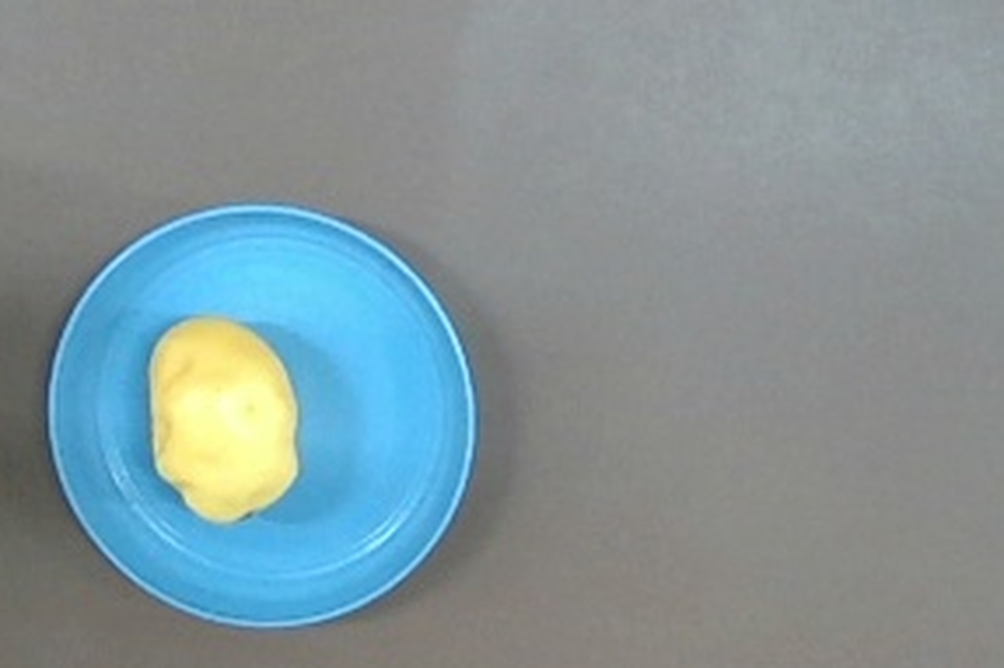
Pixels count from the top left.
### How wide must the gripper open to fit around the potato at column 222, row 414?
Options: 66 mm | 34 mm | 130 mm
66 mm

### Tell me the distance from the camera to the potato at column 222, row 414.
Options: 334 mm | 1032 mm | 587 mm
587 mm

